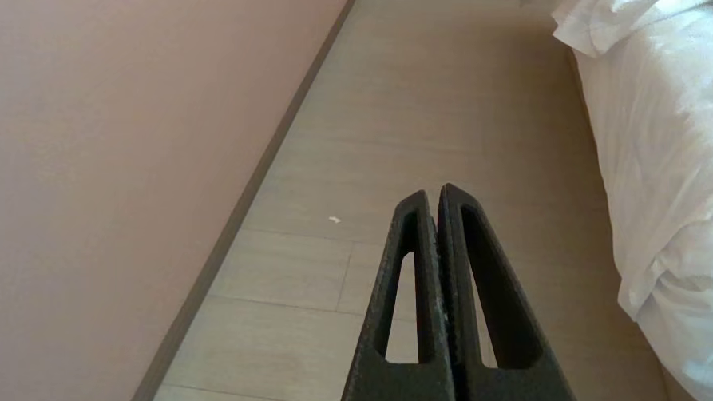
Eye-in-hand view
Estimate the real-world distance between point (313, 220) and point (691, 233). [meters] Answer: 0.803 meters.
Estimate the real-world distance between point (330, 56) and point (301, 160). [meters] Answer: 0.534 meters.
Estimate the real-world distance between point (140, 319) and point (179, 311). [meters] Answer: 0.115 meters.
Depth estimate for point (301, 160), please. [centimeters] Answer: 130.9 centimeters.
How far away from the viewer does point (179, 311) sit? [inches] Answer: 36.2 inches.
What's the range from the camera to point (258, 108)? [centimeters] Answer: 119.1 centimeters.
